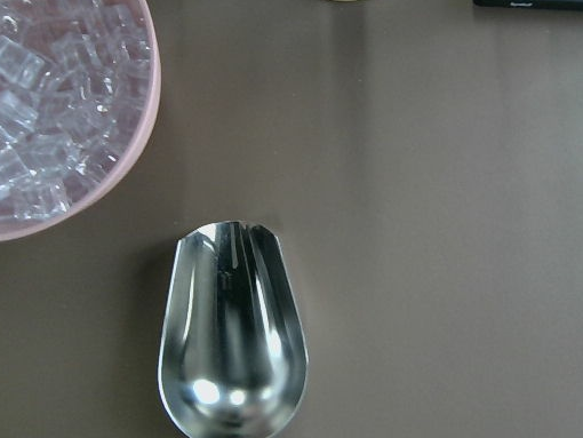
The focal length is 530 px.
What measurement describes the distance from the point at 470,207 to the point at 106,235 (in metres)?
0.267

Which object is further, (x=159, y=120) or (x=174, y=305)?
(x=159, y=120)

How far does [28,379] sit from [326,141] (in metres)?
0.274

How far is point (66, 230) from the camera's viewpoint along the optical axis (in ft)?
1.290

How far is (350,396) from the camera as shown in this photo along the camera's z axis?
0.386 m

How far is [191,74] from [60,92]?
0.091 meters

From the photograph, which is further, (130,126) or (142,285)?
(142,285)

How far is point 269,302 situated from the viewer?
1.202ft

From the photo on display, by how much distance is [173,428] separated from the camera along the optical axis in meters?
0.389

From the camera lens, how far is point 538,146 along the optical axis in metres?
0.384

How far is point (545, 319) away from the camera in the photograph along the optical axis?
382 mm

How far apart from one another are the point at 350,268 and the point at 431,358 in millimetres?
88

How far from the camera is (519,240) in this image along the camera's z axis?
0.383 metres

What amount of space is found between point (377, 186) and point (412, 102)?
68 mm

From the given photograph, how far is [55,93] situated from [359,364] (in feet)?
0.908

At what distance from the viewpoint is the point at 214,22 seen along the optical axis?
0.391 m

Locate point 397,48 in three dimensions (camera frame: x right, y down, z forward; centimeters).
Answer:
(7.9, -12.8, 38.8)

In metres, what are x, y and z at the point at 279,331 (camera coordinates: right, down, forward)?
(-0.008, 0.076, 0.362)

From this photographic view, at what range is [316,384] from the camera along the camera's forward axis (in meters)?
0.387

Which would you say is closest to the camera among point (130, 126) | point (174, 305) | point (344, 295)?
point (130, 126)

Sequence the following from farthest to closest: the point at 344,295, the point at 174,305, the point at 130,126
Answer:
the point at 344,295, the point at 174,305, the point at 130,126

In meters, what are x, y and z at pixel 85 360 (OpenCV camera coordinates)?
(-0.147, 0.101, 0.391)

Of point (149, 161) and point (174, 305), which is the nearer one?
point (174, 305)
